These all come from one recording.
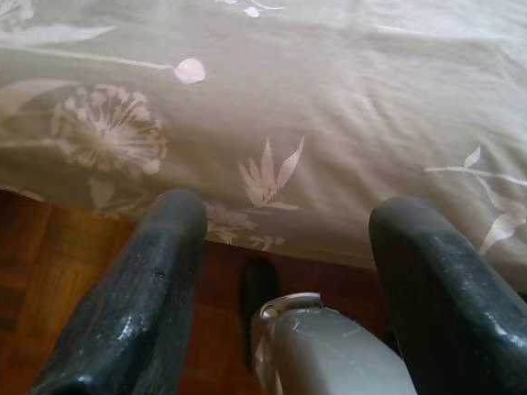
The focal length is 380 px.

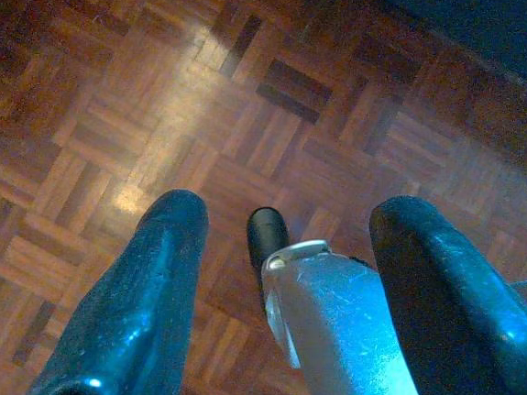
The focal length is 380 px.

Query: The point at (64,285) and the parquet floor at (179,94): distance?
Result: roughly 15.3 inches
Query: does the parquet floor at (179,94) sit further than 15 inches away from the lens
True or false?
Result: true
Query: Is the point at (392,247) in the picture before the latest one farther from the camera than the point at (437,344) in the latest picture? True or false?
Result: true
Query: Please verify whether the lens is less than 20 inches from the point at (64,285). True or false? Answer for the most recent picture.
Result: false
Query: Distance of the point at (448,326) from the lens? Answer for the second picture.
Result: roughly 2.6 inches
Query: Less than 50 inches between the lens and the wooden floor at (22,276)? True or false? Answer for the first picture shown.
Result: true
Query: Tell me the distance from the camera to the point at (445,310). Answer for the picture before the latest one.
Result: roughly 2.6 inches
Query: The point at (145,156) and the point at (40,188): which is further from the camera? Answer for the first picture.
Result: the point at (40,188)
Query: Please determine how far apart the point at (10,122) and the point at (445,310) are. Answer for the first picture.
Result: roughly 12.7 inches
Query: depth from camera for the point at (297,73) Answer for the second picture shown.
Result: roughly 26.4 inches
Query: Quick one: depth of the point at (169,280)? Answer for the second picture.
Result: roughly 2.5 inches
